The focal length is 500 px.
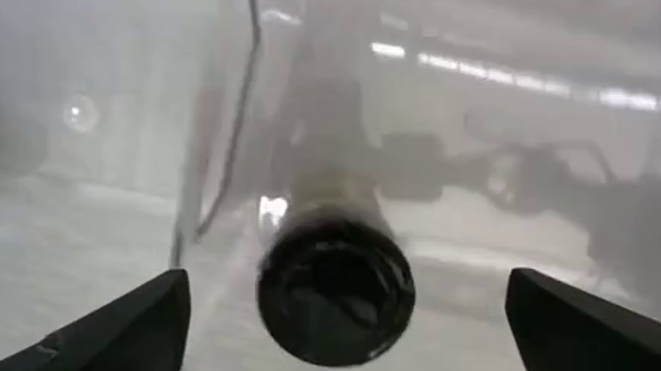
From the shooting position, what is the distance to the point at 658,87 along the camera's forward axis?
0.244 meters

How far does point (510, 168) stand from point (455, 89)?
0.157 ft

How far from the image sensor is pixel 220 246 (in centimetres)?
25.3

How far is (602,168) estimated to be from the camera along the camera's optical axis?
0.249 m

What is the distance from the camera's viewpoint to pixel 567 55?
24.1 centimetres

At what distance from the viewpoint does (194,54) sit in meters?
0.240

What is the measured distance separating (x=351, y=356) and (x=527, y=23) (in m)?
0.173

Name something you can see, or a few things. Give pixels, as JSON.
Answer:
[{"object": "black-lidded jar", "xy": [335, 293]}]

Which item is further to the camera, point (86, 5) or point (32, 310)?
point (32, 310)

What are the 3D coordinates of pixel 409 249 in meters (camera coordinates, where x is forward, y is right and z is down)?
(0.252, 0.040, 0.033)

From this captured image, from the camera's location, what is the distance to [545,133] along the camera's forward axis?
0.246 m

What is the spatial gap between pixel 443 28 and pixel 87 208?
0.647ft

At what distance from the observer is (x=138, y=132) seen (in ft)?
0.804

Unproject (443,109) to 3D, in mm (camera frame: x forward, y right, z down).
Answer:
(244, 54, -36)

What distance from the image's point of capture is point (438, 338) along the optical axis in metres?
0.261

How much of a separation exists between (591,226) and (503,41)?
0.102 m
